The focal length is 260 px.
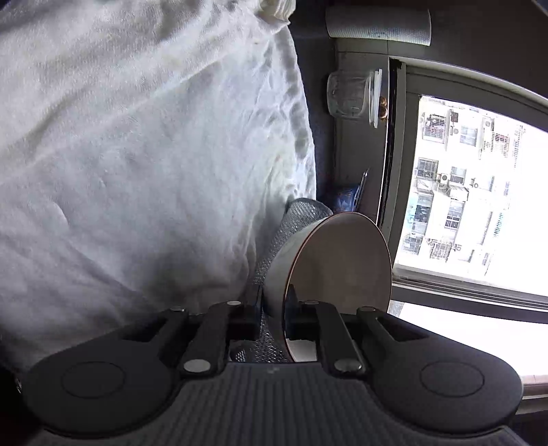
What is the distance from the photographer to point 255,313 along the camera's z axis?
103 mm

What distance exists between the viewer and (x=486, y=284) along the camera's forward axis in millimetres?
523

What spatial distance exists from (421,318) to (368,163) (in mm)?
499

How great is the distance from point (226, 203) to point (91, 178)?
0.099 metres

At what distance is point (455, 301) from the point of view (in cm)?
52.6

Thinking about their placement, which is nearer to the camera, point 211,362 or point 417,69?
point 211,362

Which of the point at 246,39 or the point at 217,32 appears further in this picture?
the point at 246,39

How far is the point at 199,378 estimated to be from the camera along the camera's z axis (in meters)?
0.056

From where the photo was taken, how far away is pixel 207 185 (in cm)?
14.7

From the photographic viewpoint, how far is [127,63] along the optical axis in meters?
0.072

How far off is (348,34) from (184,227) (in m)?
0.394

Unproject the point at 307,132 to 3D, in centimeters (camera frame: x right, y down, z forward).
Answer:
(3.9, -10.5, 26.4)

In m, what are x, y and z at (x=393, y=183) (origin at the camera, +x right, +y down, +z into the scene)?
(0.254, -0.097, 0.489)

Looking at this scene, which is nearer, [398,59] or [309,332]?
[309,332]

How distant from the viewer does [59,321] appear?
7.2 cm

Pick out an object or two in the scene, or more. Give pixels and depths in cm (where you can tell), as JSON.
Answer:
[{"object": "mesh cloth", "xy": [274, 246]}, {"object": "bowl", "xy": [338, 267], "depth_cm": 19.3}]

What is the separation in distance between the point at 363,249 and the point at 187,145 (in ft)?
0.449

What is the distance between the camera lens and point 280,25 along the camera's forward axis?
0.150 meters
